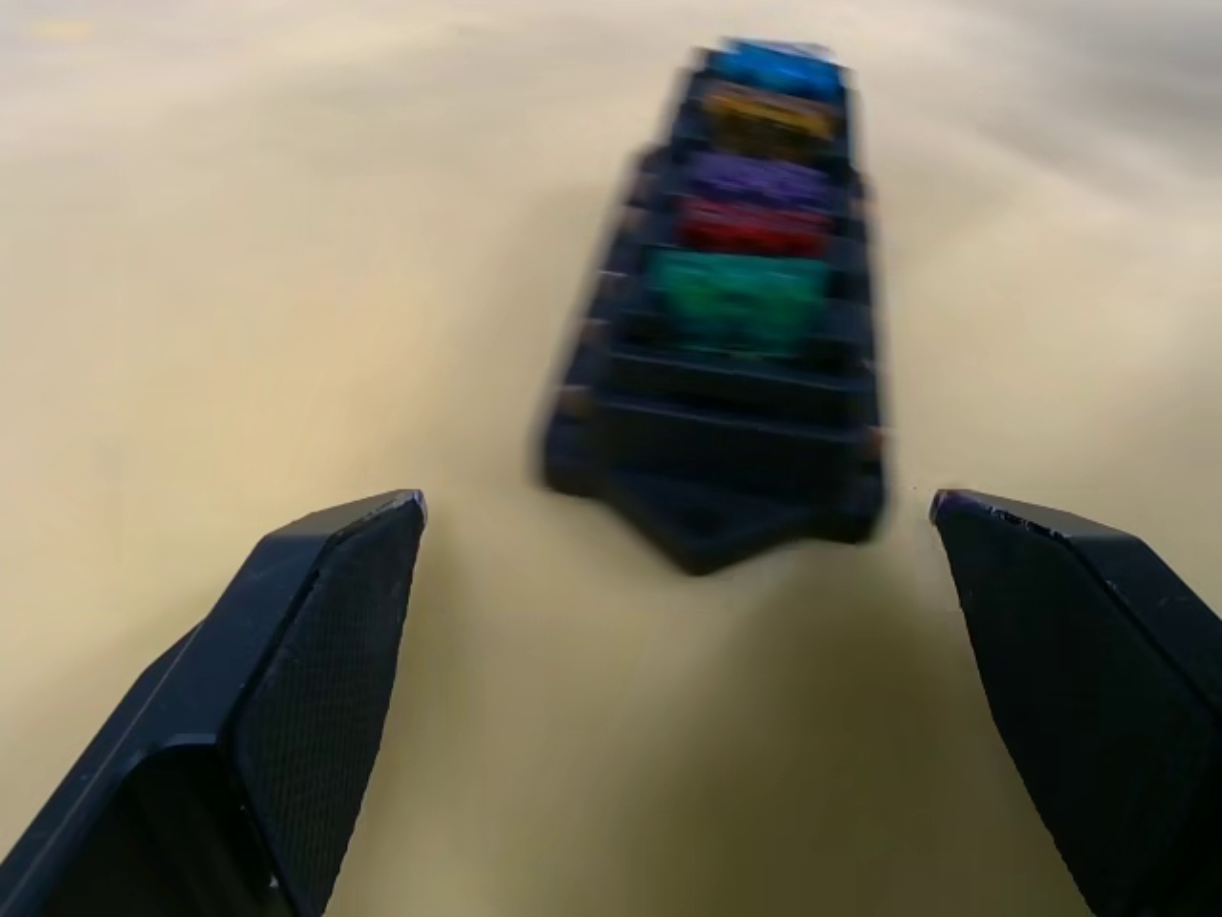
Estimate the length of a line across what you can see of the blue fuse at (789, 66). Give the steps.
Physical span ≈ 2.4 cm
Endpoints: (719, 56), (838, 74)
Span in the image = √((838 − 719)² + (74 − 56)²) = 120 px
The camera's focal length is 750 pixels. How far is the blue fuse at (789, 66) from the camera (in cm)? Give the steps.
Distance from the camera = focal length × physical span / span in the image = 750 × 2.4 / 120 = 15.0 cm
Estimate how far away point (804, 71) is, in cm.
14.8
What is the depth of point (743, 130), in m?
0.14
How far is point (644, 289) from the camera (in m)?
0.11
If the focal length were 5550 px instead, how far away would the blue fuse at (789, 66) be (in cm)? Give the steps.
Distance from the camera = focal length × physical span / span in the image = 5550 × 2.4 / 120 = 111.0 cm
